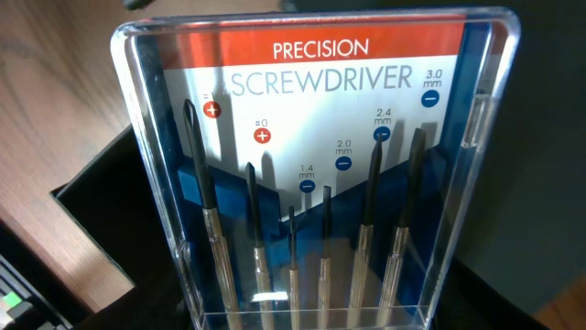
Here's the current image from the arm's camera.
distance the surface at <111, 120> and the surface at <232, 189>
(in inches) 9.4 in.
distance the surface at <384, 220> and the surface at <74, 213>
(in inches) 7.9 in.
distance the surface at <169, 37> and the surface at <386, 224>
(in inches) 2.3 in.
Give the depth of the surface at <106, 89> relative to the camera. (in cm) 24.3 cm.
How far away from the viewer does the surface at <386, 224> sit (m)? 0.067 m.
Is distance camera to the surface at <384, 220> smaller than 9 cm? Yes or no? Yes.
